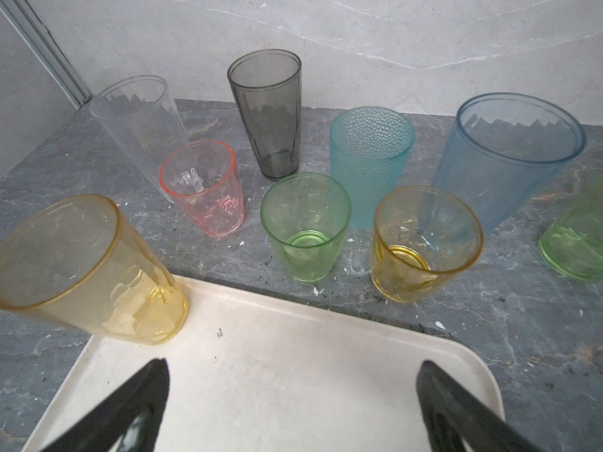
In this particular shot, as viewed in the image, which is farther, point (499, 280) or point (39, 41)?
point (39, 41)

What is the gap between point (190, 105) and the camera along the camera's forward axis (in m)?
0.510

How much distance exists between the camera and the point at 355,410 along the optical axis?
21.9 centimetres

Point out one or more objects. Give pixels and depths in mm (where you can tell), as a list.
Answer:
- tall amber tumbler (79, 269)
- tabletop (533, 332): 247 mm
- tray (299, 372): 238 mm
- teal tumbler (371, 156)
- pink tumbler (202, 187)

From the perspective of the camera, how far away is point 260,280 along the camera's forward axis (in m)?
0.294

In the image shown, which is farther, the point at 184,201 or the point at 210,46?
the point at 210,46

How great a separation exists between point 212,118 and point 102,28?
27.5 cm

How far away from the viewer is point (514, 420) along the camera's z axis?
0.213 metres

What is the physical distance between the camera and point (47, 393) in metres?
0.244

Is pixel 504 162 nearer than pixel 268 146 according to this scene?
Yes

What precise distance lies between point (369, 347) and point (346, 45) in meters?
0.414

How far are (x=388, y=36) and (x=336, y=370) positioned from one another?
0.434 metres

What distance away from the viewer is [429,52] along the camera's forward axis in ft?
1.291

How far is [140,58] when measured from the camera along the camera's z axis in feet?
1.669

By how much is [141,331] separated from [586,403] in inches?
14.93

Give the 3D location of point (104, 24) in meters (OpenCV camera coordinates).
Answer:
(-0.379, -0.361, 0.476)

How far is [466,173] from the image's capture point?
0.209 meters

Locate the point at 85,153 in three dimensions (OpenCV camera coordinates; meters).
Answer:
(-0.396, -0.124, 0.453)
